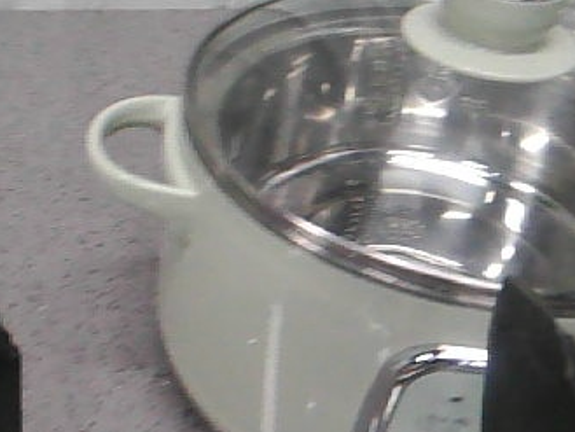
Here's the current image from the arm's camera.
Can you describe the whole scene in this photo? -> A pale, cream-green cooking pot with a looped side handle and a shiny metal interior sits on a speckled grey surface. It is covered by a clear lid with a pale knob. Dark gripper parts show at the lower edges, and a shiny, bent metal piece is near the bottom.
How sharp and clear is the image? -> It is somewhat soft and grainy, with bright reflections on the shiny surfaces.
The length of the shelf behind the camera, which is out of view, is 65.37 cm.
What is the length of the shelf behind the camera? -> 65.37 cm
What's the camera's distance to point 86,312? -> 0.429 meters
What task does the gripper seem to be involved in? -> It may be reaching toward the cookware to handle it or its lid, though the exact task isn't certain.
